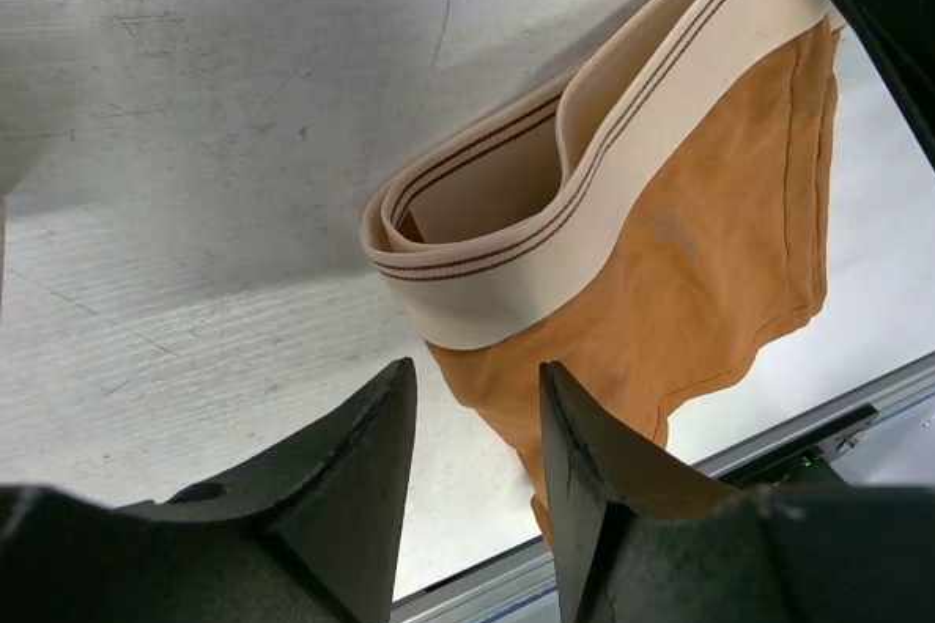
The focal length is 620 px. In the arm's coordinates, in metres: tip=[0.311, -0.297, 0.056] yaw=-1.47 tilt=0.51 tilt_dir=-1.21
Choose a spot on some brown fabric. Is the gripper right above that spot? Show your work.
Brown fabric: pixel (715, 268)
Spot straight below the gripper: (464, 347)
Offset right in the picture: about 0.112 m
Offset up in the picture: about -0.035 m (measured in the arm's xy plane; from this camera angle, the point appears above the landing spot)
Picture right, in the arm's axes = (cos(yaw), sin(yaw)) = (cos(-1.47), sin(-1.47)) = (0.101, -0.995)
Picture up, in the arm's axes = (-sin(yaw), cos(yaw)) = (0.995, 0.101)
Move = offset right * picture right + offset up * picture up = 0.112 * (0.101, -0.995) + (-0.035) * (0.995, 0.101) = (-0.024, -0.115) m
New position = tip + move = (0.311, -0.297) + (-0.024, -0.115) = (0.287, -0.412) m
Length of the move = sqrt((-0.024)^2 + (-0.115)^2) = 0.117 m
Lined up (within 0.02 m)? 0.117 >= 0.02, so no
